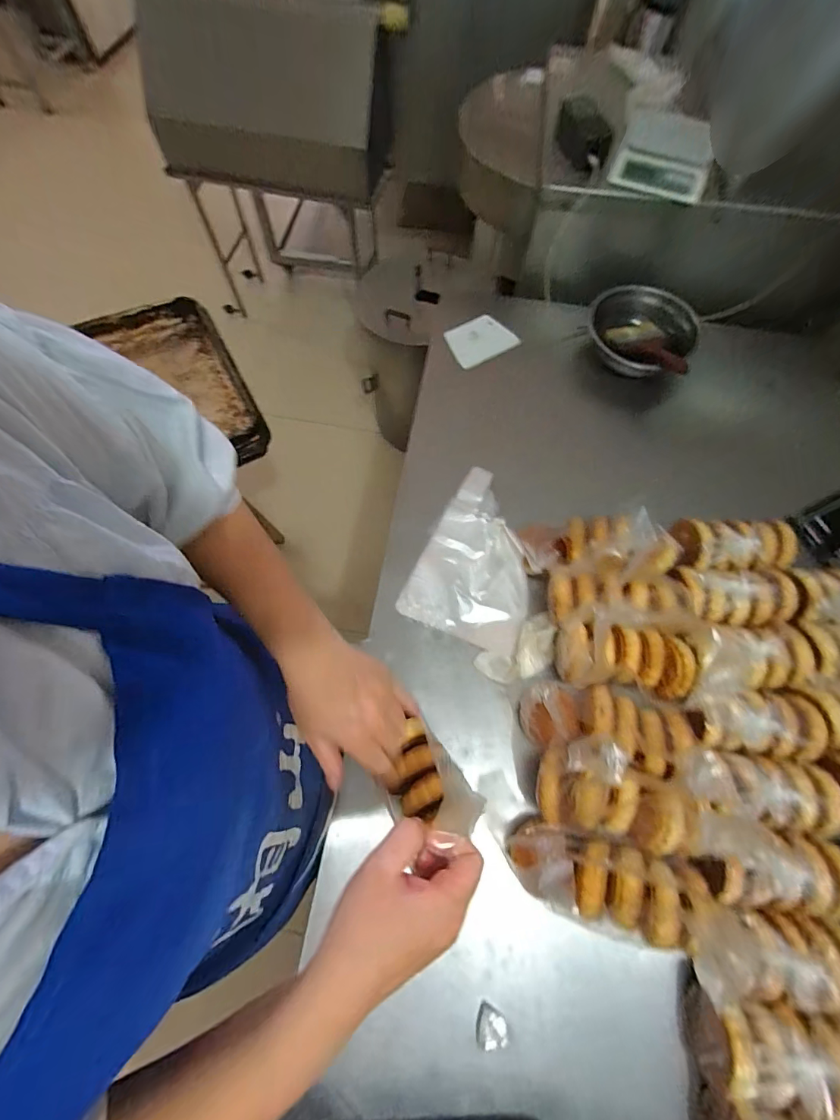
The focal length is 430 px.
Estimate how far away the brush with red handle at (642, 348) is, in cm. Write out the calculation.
Edges: (603, 334), (688, 364)
Physical size ≈ 17.1 cm
Apparent size = √((688 - 603)² + (364 - 334)²) = 90 px
Distance = focal length · physical size / apparent size = 430 · 17.1 / 90 = 81.7 cm
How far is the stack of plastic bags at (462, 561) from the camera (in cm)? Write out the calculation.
Edges: (491, 473), (423, 625)
Physical size ≈ 25.7 cm
Apparent size = √((491 - 423)² + (625 - 473)²) = 167 px
Distance = focal length · physical size / apparent size = 430 · 25.7 / 167 = 66.2 cm
